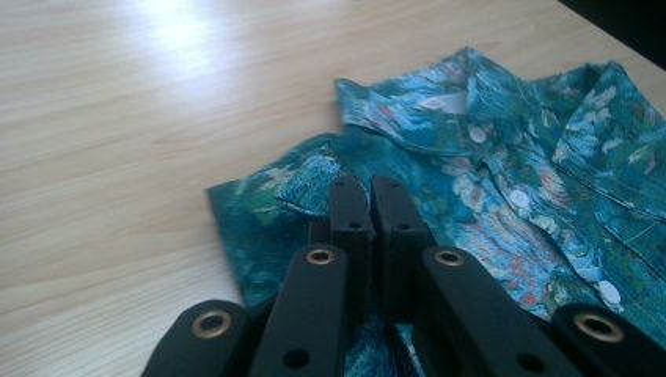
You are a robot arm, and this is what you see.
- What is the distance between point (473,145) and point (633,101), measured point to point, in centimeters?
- around 16.0 cm
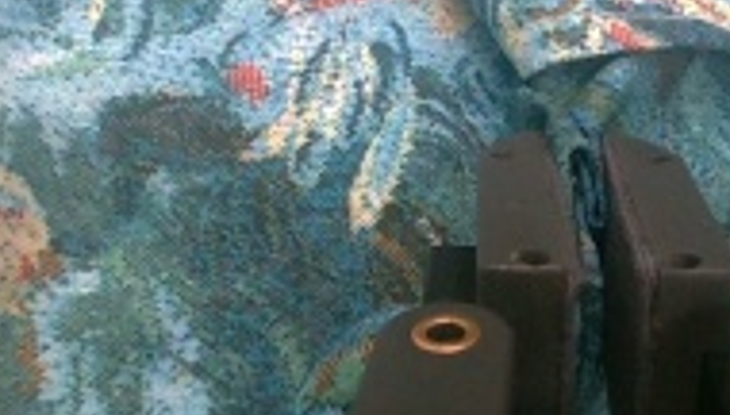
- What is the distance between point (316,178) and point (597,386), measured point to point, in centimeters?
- around 3.8 cm
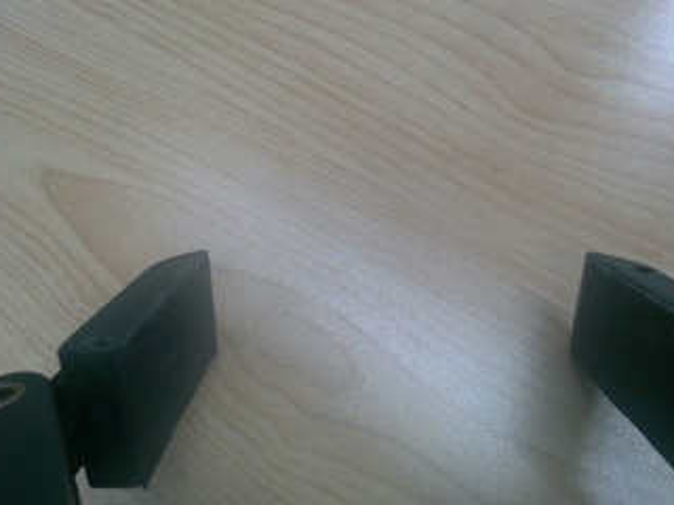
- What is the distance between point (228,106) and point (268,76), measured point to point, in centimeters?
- around 1.7 cm
